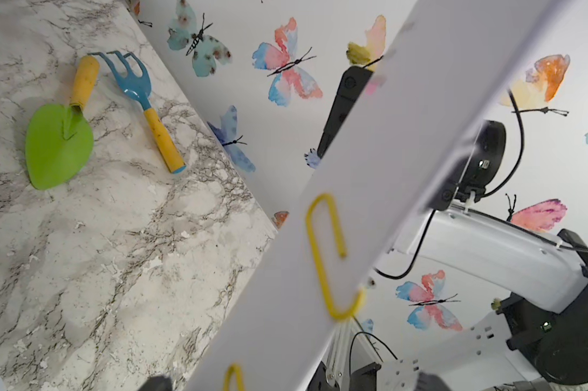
* **the green trowel near (61, 141) lateral offset:** left 26 cm
* **the green trowel near (61, 141) z distance from camera:** 42 cm
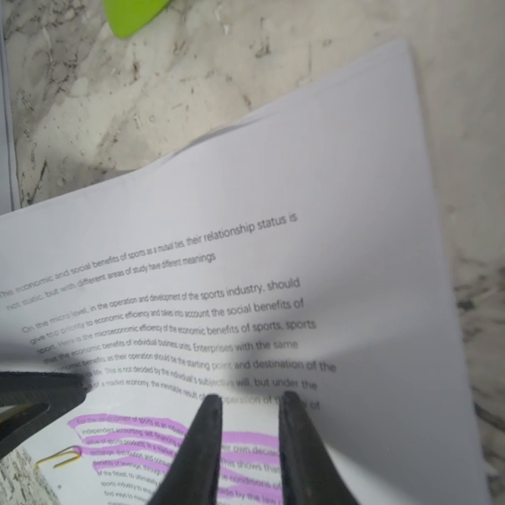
* **the yellow paperclip near (59, 454) lateral offset:** left 12 cm
* **the yellow paperclip near (59, 454) z distance from camera:** 18 cm
